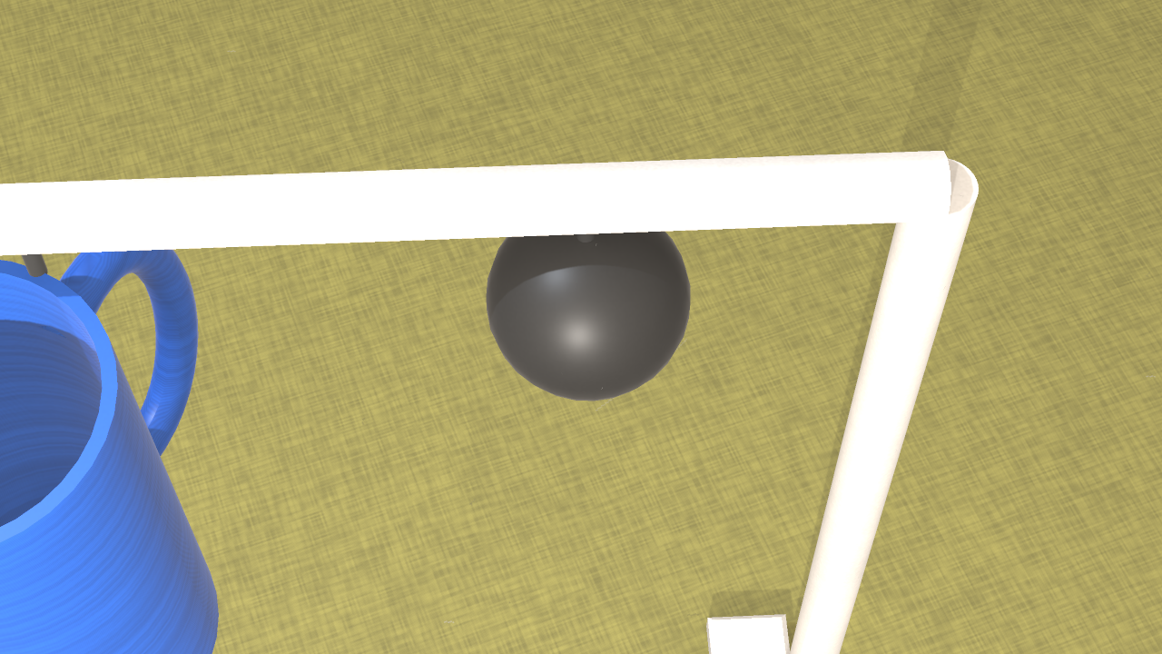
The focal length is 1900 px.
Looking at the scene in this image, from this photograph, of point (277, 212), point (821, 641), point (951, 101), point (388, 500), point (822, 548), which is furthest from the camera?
point (951, 101)

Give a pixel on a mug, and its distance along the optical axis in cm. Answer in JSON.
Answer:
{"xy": [120, 495], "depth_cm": 37.6}

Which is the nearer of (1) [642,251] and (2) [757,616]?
(1) [642,251]

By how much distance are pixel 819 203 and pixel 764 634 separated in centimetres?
38.5

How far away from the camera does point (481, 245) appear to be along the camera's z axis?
0.838m

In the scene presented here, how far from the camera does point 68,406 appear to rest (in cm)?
42.9

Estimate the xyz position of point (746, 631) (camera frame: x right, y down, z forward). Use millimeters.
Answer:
(63, 116, 725)

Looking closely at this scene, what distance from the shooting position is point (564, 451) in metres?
0.781

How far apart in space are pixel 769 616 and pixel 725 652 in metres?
0.023

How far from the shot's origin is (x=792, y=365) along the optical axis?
2.641 feet

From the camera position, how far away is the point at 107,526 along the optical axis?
37.6cm

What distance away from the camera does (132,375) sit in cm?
79.9

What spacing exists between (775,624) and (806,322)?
0.148 metres

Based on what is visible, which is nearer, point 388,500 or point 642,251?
point 642,251

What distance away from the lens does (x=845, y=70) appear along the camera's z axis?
89.5 cm

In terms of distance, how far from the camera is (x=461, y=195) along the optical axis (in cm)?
36.4

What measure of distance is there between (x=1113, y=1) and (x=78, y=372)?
0.650 m

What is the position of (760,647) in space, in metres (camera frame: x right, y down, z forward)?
(0.068, 0.121, 0.722)
